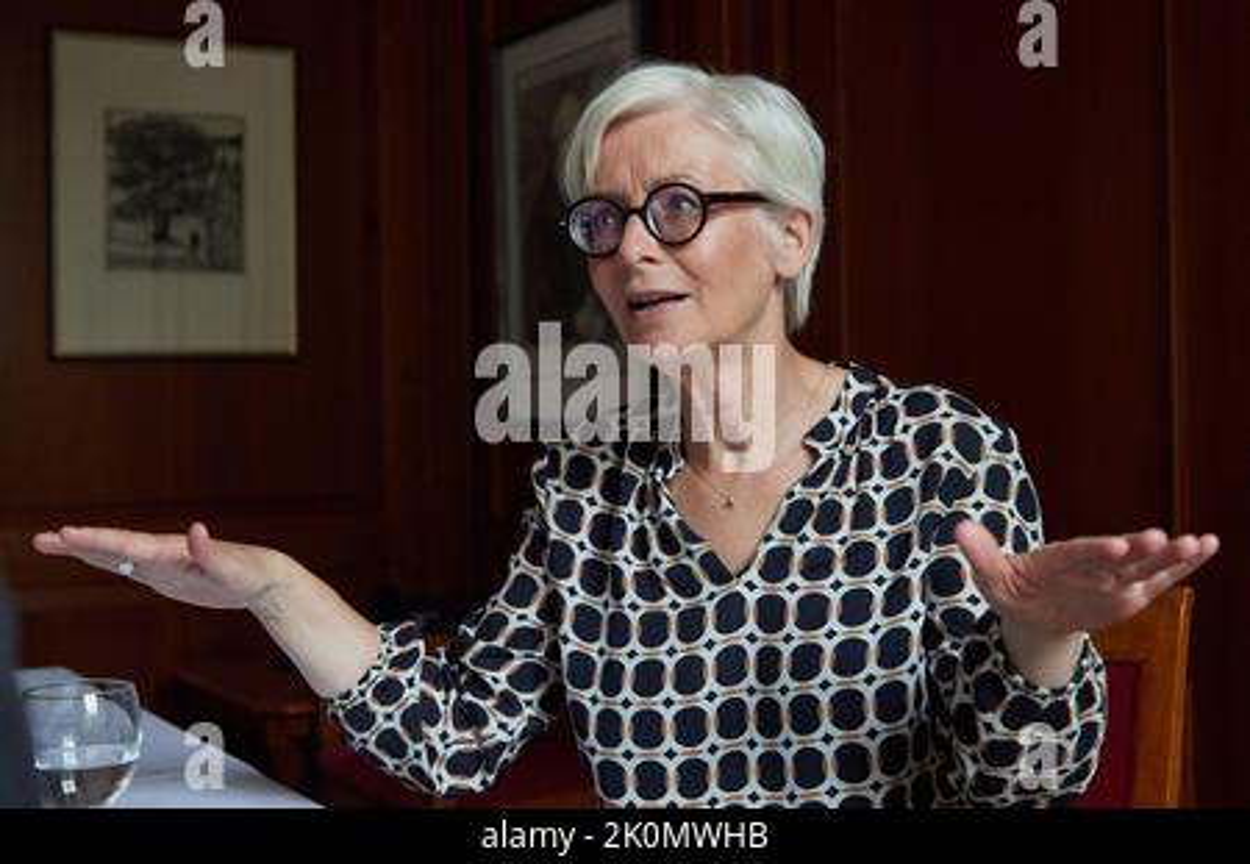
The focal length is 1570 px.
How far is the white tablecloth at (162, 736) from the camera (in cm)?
142.8
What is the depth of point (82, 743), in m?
1.137
